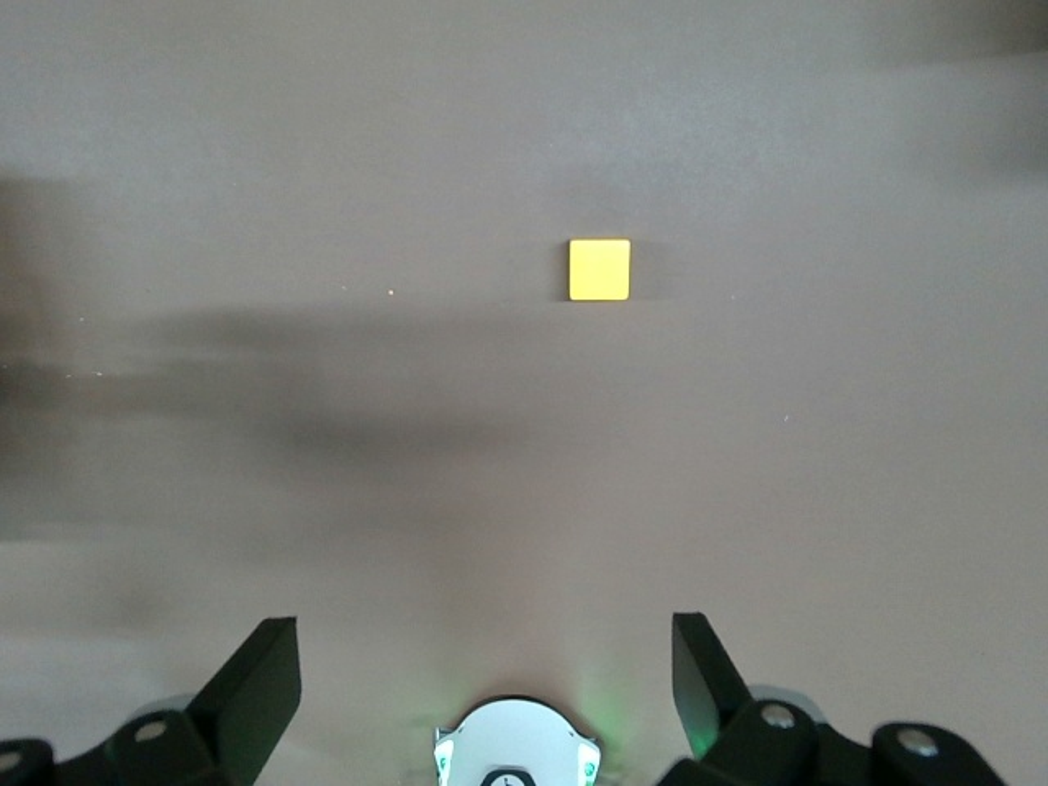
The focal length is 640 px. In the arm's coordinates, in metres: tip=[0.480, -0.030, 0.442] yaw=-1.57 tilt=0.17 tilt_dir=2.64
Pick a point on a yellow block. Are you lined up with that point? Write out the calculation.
Yellow block: at (598, 262)
Going straight down, the gripper lands at: (550, 334)
Gap right in the image ≈ 0.042 m
Gap up in the image ≈ 0.068 m
Image right, in the arm's axes = (cos(yaw), sin(yaw)) = (cos(-1.57), sin(-1.57)) = (0.001, -1.000)
Image up, in the arm's axes = (-sin(yaw), cos(yaw)) = (1.000, 0.001)
Move = gap right * image right + gap up * image up = 0.042 * (0.001, -1.000) + 0.068 * (1.000, 0.001) = (0.068, -0.042) m
New position = tip + move = (0.480, -0.030) + (0.068, -0.042) = (0.548, -0.072) m
Distance to move = sqrt(0.068^2 + (-0.042)^2) = 0.080 m
Lined up (within 0.02 m)? 0.080 >= 0.02, so no
